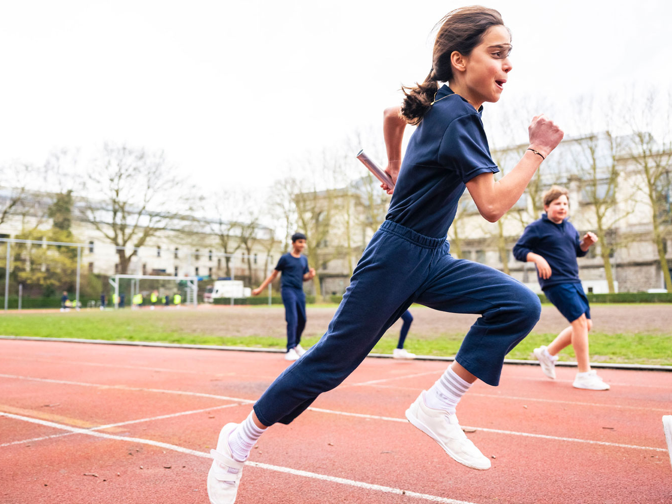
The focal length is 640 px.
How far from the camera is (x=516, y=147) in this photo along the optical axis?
126 ft

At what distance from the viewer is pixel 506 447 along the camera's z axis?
4051mm

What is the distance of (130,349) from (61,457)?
9.50m

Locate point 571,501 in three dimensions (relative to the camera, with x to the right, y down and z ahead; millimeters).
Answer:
(1090, 1152, 2924)

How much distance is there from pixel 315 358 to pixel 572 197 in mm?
55229

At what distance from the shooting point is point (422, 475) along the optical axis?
3.40 meters

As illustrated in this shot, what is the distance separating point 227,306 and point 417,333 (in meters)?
38.2

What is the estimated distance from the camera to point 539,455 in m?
3.83

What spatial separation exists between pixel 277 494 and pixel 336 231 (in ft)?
161

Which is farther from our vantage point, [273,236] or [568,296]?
[273,236]

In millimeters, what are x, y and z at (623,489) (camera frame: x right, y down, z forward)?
(1416, 1168, 3114)

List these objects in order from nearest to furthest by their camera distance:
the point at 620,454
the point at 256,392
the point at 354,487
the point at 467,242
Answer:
the point at 354,487 < the point at 620,454 < the point at 256,392 < the point at 467,242

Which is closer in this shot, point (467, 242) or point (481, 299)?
point (481, 299)

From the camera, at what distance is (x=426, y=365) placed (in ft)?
30.2

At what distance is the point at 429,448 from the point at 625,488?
1247 mm

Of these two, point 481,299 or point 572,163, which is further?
point 572,163

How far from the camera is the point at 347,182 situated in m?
47.7

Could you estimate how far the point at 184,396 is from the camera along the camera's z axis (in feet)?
20.7

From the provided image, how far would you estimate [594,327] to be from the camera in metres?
16.0

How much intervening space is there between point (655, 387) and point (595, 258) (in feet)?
179

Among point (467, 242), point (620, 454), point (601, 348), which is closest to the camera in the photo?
point (620, 454)

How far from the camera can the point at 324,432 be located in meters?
4.54

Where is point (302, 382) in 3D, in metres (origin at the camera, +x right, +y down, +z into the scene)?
(-0.14, 0.55, 2.68)
